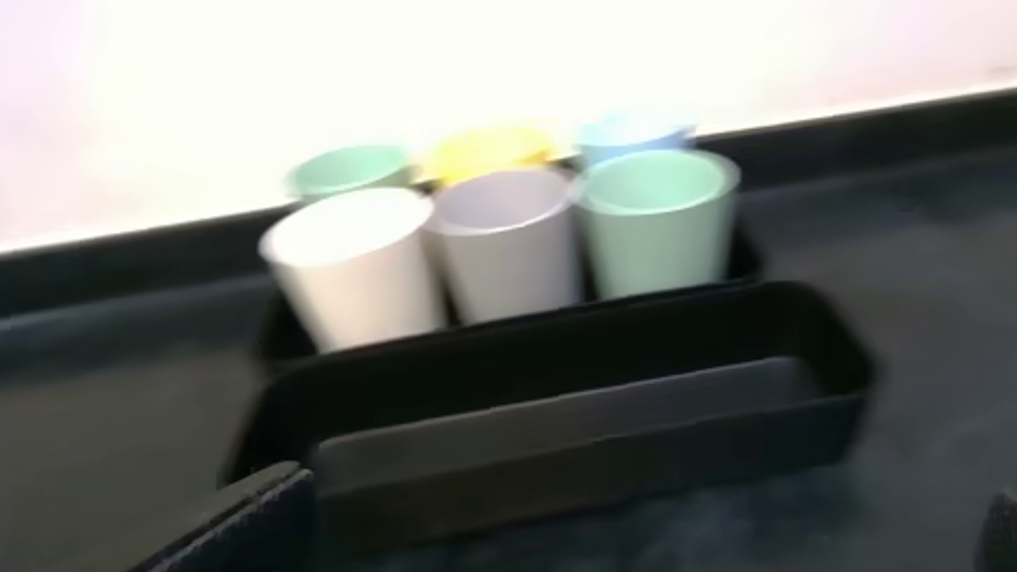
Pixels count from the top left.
The true length of the black tray near (472, 429), not its pixel size, is eleven inches.
The z-distance from the camera to the white cup near (339, 296) is thirteen inches.
From where the picture was taken, the yellow cup near (487, 151) is about eighteen inches away.
From where the picture was taken, the black tray near (472, 429) is about thirteen inches away.
